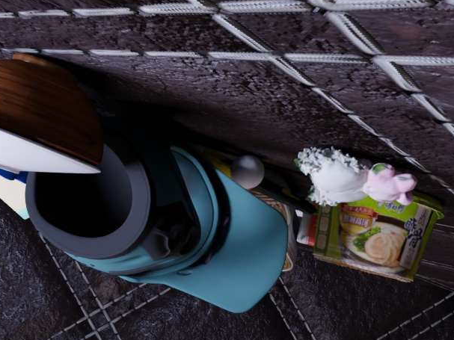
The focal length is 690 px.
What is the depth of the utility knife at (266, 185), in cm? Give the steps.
Edges: (213, 150), (305, 213)
Real size parallel to the image plane ≈ 13.7 cm
Apparent size = √((305 - 213)² + (213 - 150)²) = 112 px
Distance = focal length × real size / apparent size = 690 × 13.7 / 112 = 84.4 cm
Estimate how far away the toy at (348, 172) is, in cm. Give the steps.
Edges: (308, 176), (414, 176)
Real size parallel to the image plane ≈ 10.0 cm
Apparent size = 414 - 308 = 106 px
Distance = focal length × real size / apparent size = 690 × 10.0 / 106 = 65.1 cm
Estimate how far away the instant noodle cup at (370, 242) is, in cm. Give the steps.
Edges: (318, 216), (444, 216)
Real size parallel to the image plane ≈ 14.7 cm
Apparent size = 444 - 318 = 126 px
Distance = focal length × real size / apparent size = 690 × 14.7 / 126 = 80.5 cm
